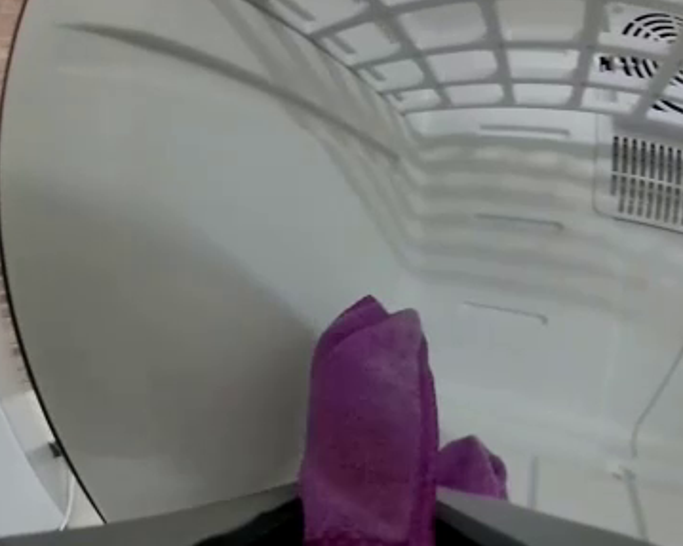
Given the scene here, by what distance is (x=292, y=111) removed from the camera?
0.120 m

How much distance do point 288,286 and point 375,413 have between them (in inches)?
2.79

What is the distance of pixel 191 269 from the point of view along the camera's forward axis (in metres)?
0.096

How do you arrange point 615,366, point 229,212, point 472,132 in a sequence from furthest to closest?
1. point 472,132
2. point 615,366
3. point 229,212

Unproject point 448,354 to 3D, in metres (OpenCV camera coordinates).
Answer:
(0.079, 0.058, 0.195)

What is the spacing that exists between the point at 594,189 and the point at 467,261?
0.095 meters

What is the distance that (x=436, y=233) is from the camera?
19.8 centimetres

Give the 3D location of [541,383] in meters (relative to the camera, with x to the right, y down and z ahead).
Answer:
(0.136, 0.069, 0.156)

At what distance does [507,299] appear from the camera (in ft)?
0.565

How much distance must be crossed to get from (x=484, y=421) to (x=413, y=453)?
13.8cm

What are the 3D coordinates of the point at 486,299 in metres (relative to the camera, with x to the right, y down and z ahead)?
(0.098, 0.015, 0.180)

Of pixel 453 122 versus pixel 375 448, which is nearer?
pixel 375 448

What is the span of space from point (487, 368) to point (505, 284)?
0.197 ft

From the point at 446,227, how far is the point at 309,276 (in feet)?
0.363

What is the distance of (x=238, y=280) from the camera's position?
110mm

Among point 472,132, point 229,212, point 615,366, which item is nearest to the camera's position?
point 229,212

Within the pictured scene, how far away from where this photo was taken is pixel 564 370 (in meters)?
0.148

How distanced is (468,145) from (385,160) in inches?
2.41

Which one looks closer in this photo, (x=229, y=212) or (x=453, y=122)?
(x=229, y=212)

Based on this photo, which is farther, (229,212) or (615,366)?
(615,366)

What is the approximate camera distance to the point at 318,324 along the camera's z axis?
0.145 meters

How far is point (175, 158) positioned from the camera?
0.289ft

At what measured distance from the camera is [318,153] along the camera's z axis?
0.436ft
